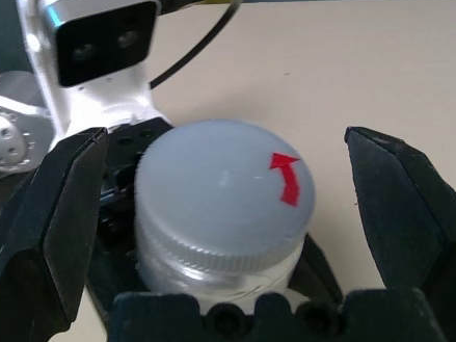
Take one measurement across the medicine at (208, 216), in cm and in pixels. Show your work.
True size ≈ 4.9 cm
Opposite edges: (136, 216), (310, 216)
Size in the image = 310 − 136 = 174 px
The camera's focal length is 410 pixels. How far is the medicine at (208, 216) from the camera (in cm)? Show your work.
Distance = focal length × true size ÷ size in the image = 410 × 4.9 ÷ 174 = 11.5 cm
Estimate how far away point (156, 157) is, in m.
0.128
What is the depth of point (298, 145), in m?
0.368
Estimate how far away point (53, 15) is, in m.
0.144
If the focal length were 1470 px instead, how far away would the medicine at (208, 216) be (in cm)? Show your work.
Distance = focal length × true size ÷ size in the image = 1470 × 4.9 ÷ 174 = 41.4 cm
